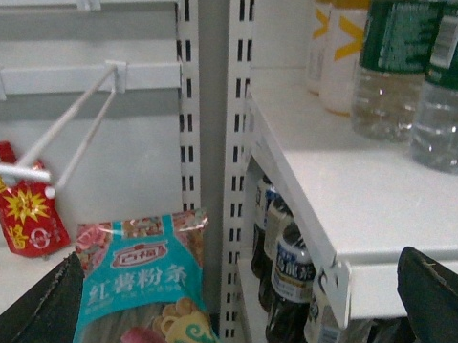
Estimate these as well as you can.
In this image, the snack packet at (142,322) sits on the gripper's left.
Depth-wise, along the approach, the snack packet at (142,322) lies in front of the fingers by 20 centimetres.
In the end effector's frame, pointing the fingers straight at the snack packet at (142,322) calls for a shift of 7 centimetres to the left and 26 centimetres down.
